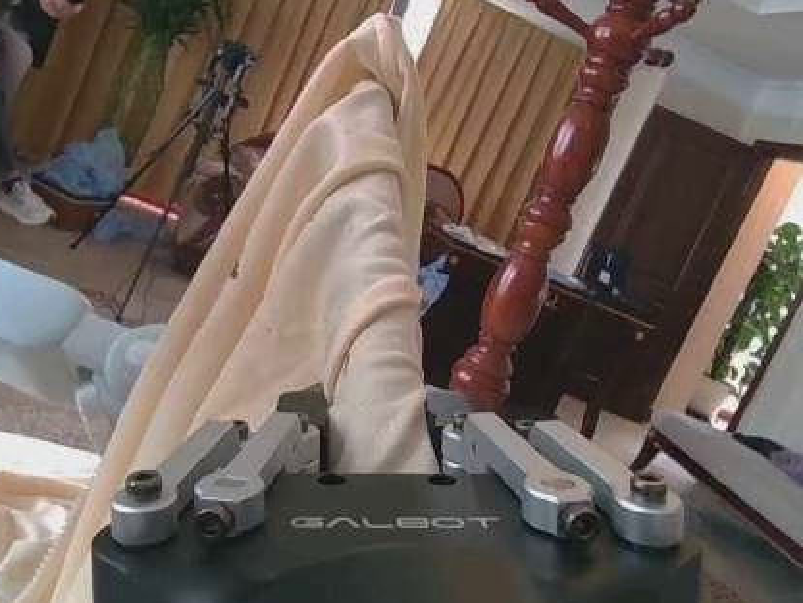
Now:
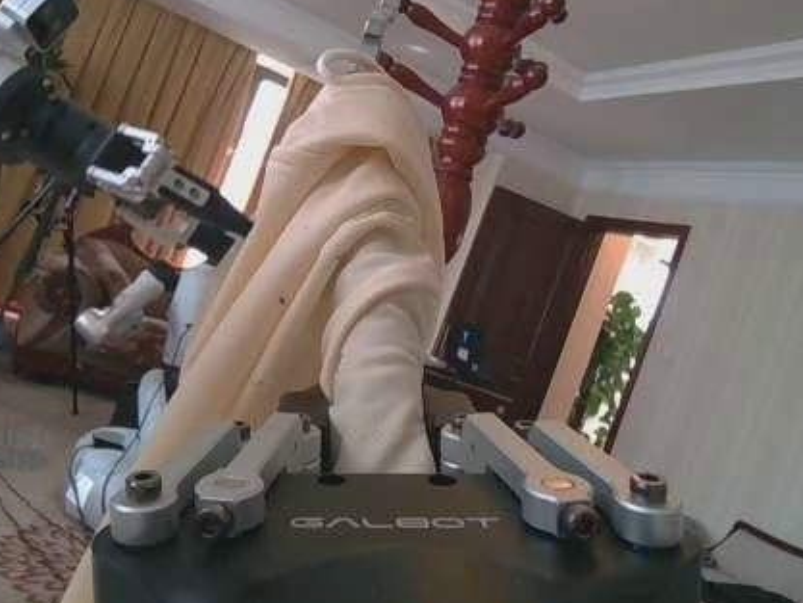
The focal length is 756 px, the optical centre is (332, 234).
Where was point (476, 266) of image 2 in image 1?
[628, 188]
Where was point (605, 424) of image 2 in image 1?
[756, 359]
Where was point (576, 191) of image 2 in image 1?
[746, 113]
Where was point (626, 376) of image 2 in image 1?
[785, 312]
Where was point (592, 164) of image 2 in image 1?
[767, 84]
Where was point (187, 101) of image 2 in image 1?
[339, 12]
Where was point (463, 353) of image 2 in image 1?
[604, 276]
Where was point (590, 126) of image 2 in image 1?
[768, 42]
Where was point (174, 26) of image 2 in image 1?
out of view
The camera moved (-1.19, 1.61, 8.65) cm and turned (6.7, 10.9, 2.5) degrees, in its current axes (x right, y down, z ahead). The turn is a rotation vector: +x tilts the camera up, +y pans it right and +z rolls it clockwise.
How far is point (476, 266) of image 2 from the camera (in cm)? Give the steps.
Same point in image 1: (628, 188)
Lens distortion: small
Corrected for the turn = (628, 188) rotated by (-6.7, -10.9, -2.5) degrees = (471, 268)
Shift in x = 471 - 476 = -5 px, too small to triangulate
Depth ≈ 504.3 cm
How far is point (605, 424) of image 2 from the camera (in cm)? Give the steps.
Same point in image 1: (756, 359)
Lens distortion: small
Corrected for the turn = (756, 359) rotated by (-6.7, -10.9, -2.5) degrees = (597, 423)
Shift in x = 597 - 605 = -8 px, too small to triangulate
Depth ≈ 490.4 cm
